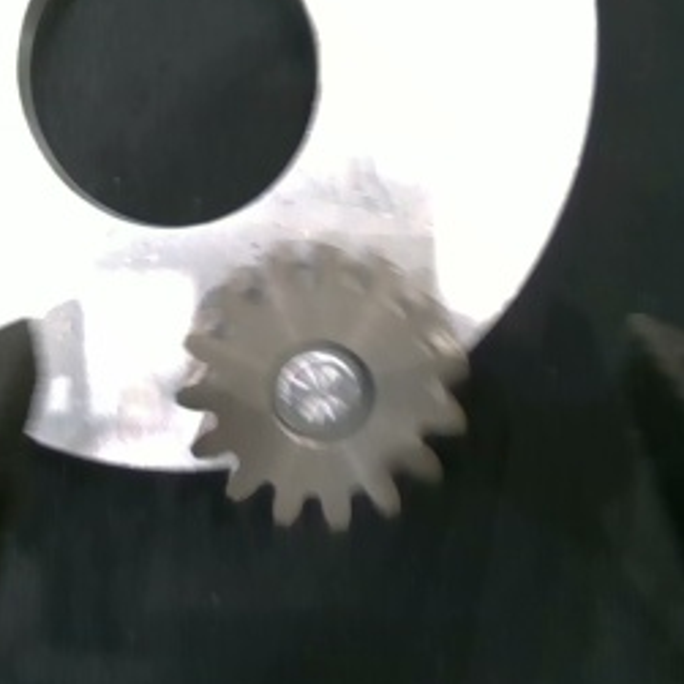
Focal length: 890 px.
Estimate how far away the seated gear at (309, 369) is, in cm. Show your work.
Real span ≈ 3.5 cm
Endpoints: (235, 276), (394, 474)
Span in pixels = √((394 − 235)² + (474 − 276)²) = 254 px
Distance from the camera = focal length × real span / span in pixels = 890 × 3.5 / 254 = 12.3 cm
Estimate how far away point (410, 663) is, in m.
0.177
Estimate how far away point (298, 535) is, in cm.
17.2
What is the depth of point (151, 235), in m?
0.154
